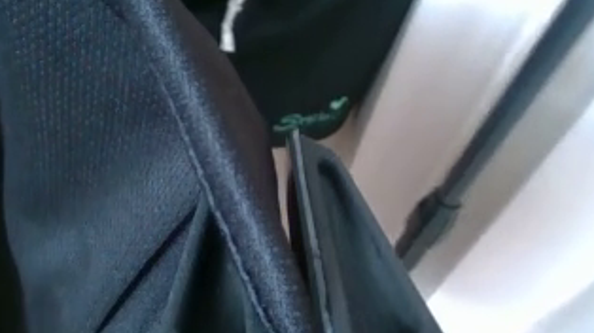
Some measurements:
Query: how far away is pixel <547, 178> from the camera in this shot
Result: About 24.5 inches
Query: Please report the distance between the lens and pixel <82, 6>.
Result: About 4.2 inches
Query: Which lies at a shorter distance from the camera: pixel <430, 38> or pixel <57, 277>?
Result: Pixel <57, 277>
